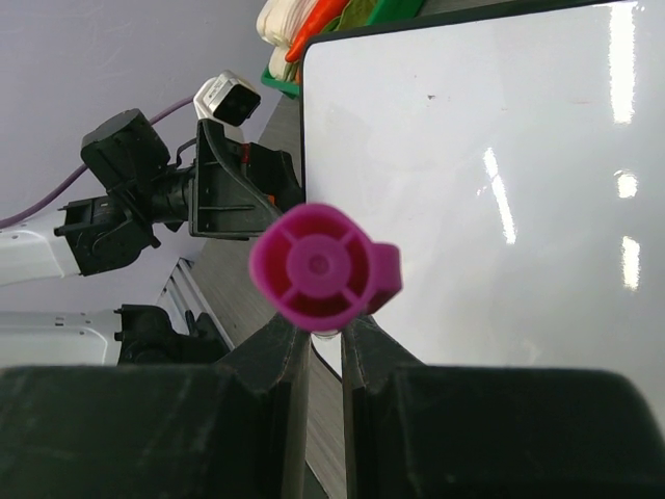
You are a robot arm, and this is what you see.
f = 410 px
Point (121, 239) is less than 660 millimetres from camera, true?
yes

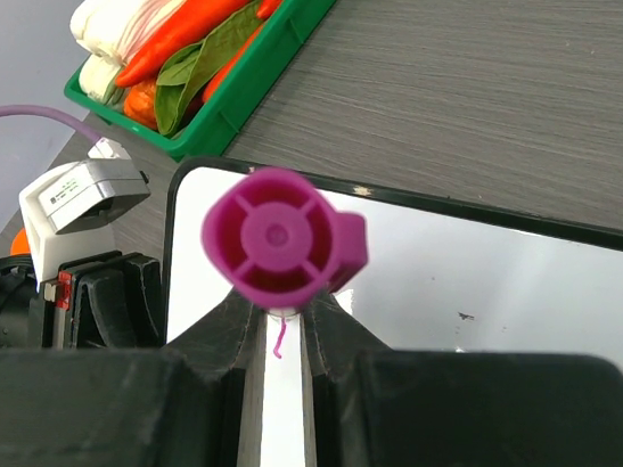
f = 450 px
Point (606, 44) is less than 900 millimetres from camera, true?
yes

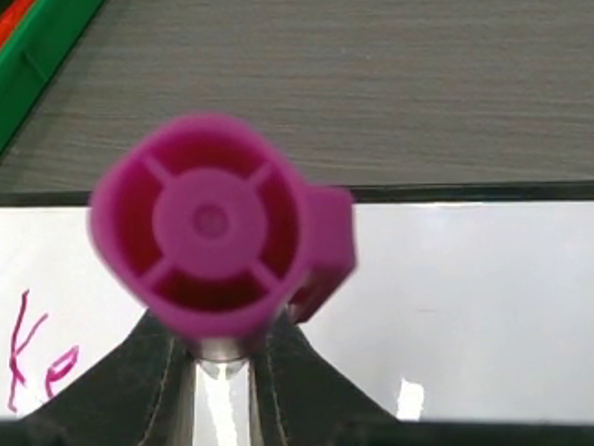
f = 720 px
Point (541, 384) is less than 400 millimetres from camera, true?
yes

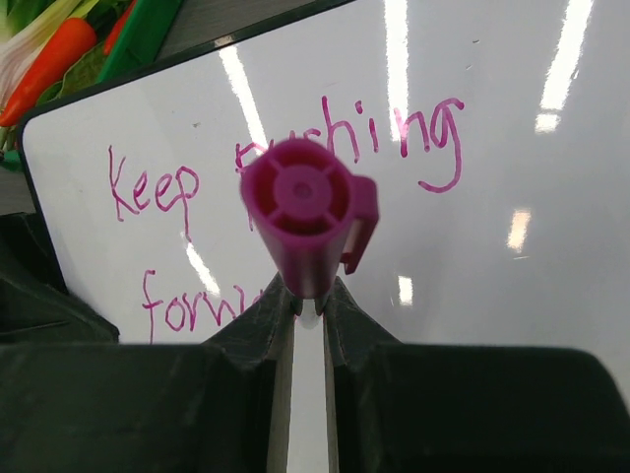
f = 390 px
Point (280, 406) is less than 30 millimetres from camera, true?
no

